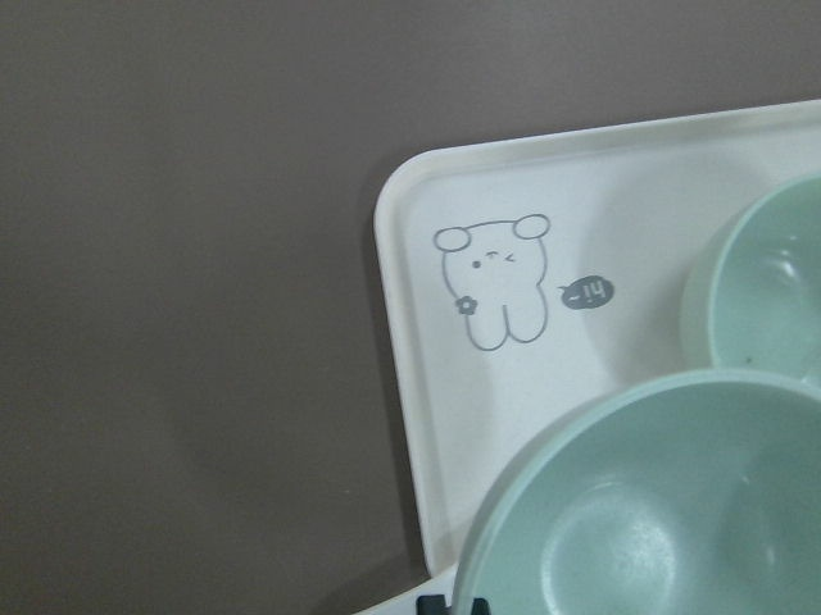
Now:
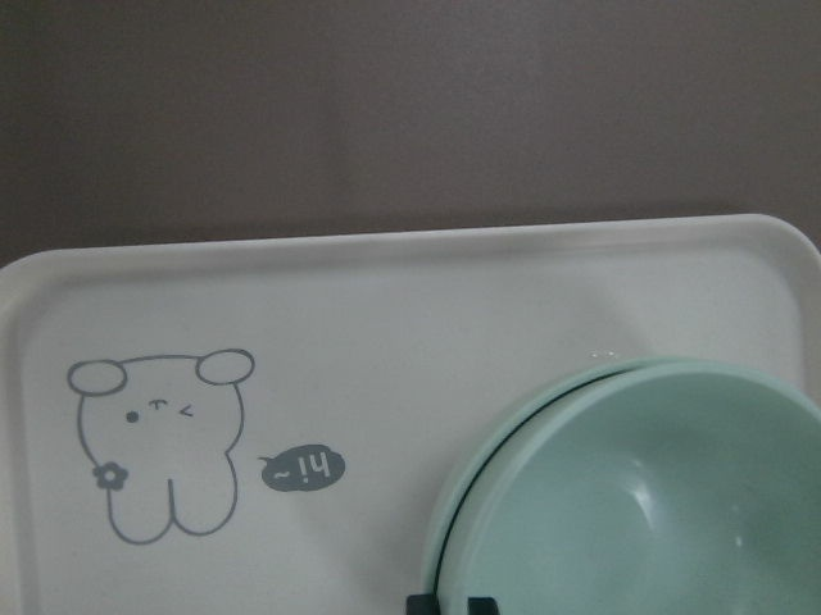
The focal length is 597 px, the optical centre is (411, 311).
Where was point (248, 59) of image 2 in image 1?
[522, 17]
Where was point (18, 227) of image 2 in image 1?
[391, 142]
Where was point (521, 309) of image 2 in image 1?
[717, 174]
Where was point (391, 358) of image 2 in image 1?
[636, 214]
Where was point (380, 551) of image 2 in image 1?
[643, 348]
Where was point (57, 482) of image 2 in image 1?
[434, 311]
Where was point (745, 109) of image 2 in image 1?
out of view
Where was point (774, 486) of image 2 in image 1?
out of view
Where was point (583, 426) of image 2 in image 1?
[784, 236]
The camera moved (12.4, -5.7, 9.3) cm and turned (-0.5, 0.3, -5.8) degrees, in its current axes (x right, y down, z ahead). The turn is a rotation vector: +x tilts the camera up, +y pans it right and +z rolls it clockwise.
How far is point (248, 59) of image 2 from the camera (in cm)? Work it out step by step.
In image 1: (522, 17)
Lens distortion: small
With the camera's turn undone = (522, 17) rotated by (0.5, -0.3, 5.8) degrees = (549, 23)
Parallax in x = 549 - 248 = 301 px
Pixels from centre = 549 - 411 = 138 px
Depth = (focal length · move right - pixels from centre · move ahead) / parallax = (597 · 12.4 - 138 · 9.3) / 301 = (7402.8 - 1283.4) / 301 = 6119.4 / 301 = 20.3 cm
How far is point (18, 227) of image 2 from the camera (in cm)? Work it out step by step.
In image 1: (391, 142)
Lens distortion: small
With the camera's turn undone = (391, 142) rotated by (0.5, -0.3, 5.8) degrees = (405, 135)
Parallax in x = 405 - 18 = 387 px
Pixels from centre = 405 - 411 = -6 px
Depth = (focal length · move right - pixels from centre · move ahead) / parallax = (597 · 12.4 - (-6) · 9.3) / 387 = (7402.8 - (-55.8)) / 387 = 7458.6 / 387 = 19.3 cm
